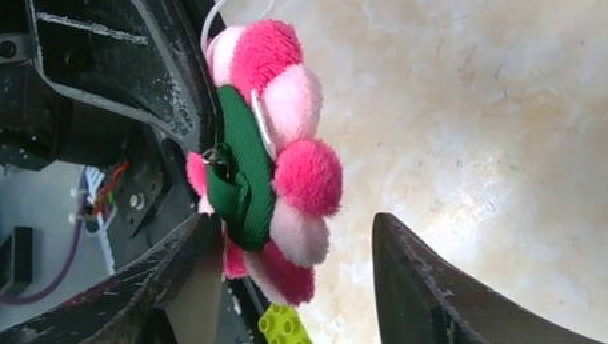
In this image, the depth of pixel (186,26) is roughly 0.153 m.
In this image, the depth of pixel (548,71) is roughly 0.253 m.
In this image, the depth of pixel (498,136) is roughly 0.267 m.
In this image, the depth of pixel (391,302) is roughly 0.119 m.
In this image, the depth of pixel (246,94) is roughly 0.129 m.
